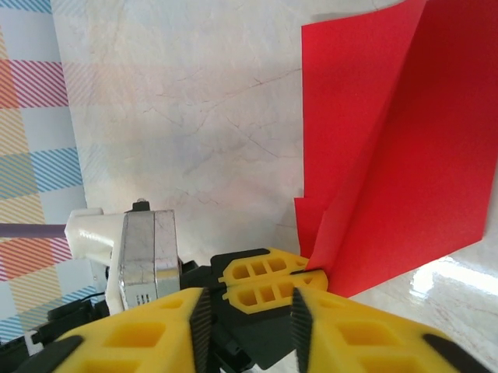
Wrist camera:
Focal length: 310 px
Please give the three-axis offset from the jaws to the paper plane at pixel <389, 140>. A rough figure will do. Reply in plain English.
You'd move 69 mm to the right, 27 mm up and 77 mm forward.
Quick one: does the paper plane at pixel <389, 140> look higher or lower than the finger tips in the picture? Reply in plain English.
The paper plane at pixel <389, 140> is higher in the picture.
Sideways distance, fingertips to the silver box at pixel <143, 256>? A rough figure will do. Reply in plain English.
It's 44 mm to the left.
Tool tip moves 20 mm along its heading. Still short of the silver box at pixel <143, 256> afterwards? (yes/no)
yes
